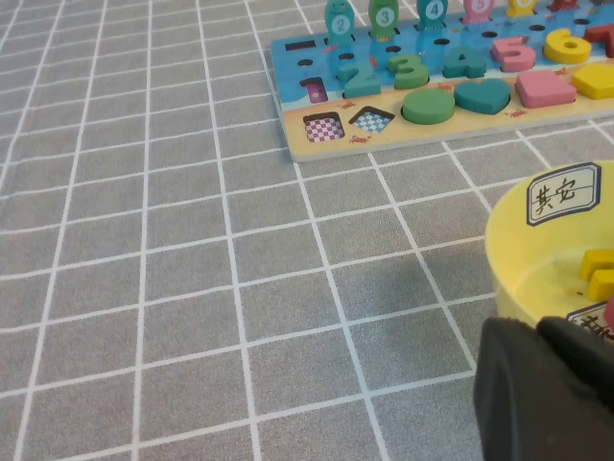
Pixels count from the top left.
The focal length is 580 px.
quick check: pixel x=275, y=266 or pixel x=556, y=439 closer to cam? Tell me briefly. Pixel x=556, y=439, I think.
Estimate how far from the lens pixel x=65, y=403 is. Use cm. Tell me briefly. Looks like 25.7 cm.
How far from the camera would you say pixel x=339, y=97 is (cm)? Tell me briefly. 42.6 cm.
Please report the distance between the lens and pixel x=399, y=142. Use cm. Tell me briefly. Depth: 37.6 cm.
Which has the lower depth value, pixel x=168, y=422 or pixel x=202, y=102? Answer in a sentence. The closer one is pixel x=168, y=422.
Give an estimate of the distance between pixel x=556, y=439 and pixel x=339, y=97. Use cm. Tell me briefly. approx 37.9 cm
